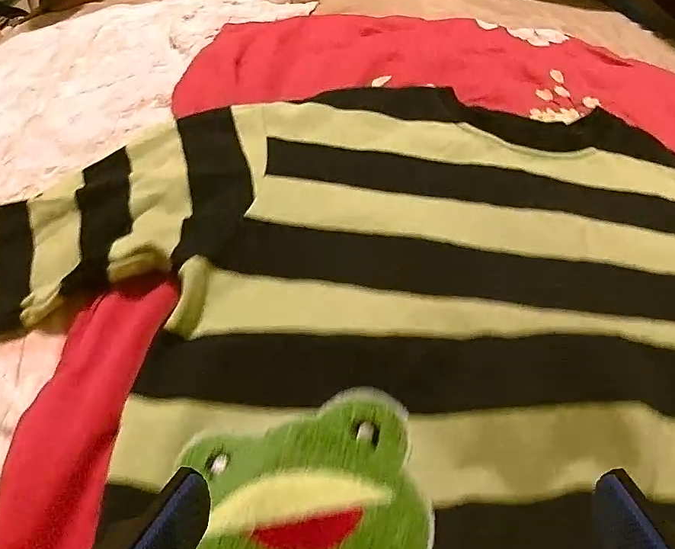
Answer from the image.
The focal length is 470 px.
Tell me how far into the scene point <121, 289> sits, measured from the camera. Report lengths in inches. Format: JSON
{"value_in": 10.0}
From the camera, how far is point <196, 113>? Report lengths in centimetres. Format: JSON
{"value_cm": 34.4}
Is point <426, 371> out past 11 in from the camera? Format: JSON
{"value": false}
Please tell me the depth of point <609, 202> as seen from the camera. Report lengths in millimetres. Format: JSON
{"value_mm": 301}
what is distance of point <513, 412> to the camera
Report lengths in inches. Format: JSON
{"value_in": 7.6}
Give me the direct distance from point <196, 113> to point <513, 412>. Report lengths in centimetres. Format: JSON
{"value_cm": 30.8}
